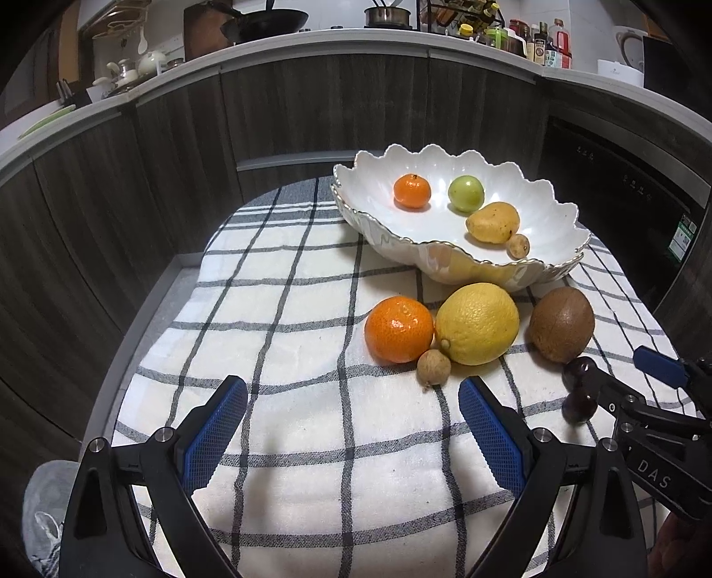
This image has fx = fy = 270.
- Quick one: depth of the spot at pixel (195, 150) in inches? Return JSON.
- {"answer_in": 27.0}
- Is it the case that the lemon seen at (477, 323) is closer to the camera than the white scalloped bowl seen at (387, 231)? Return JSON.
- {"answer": true}
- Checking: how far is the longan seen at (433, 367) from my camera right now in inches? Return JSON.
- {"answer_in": 6.3}
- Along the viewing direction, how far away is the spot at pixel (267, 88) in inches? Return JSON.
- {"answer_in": 22.5}
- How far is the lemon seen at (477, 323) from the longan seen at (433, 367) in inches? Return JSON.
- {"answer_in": 1.5}
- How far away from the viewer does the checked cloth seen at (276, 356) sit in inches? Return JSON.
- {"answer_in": 7.4}
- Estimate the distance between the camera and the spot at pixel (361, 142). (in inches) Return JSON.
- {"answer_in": 27.9}
